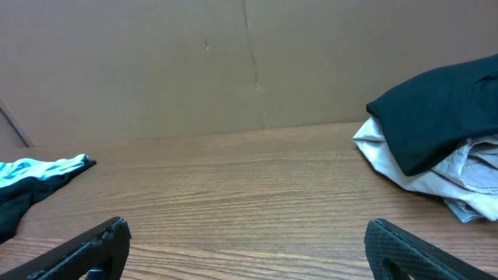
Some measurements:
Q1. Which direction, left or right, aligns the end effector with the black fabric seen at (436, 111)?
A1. right

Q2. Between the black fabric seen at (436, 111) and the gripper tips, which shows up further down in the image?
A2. the gripper tips

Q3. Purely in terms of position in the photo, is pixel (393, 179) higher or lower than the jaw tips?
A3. higher

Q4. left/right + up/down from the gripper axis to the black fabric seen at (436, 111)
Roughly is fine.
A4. right 0.22 meters, then down 0.02 meters

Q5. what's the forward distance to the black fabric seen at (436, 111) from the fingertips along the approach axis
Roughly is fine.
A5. around 0.21 meters

